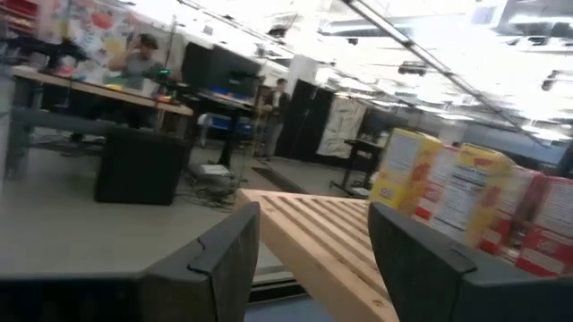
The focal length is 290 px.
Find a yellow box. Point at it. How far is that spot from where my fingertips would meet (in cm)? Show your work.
Where the fingertips would meet: at (316, 214), depth ≈ 11.0 cm
Yellow box: at (414, 147), depth ≈ 35.7 cm
Ahead = object depth - fingertip depth = 35.7 - 11.0 = 24.7 cm
Right of the fingertips ≈ 14.5 cm
Down from the fingertips ≈ -4.0 cm
Distance = √(ahead² + right² + down²) = √(24.7² + 14.5² + (-4.0)²) = 28.9 cm
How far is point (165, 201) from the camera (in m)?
2.58
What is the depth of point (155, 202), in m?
2.53
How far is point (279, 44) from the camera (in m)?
5.18
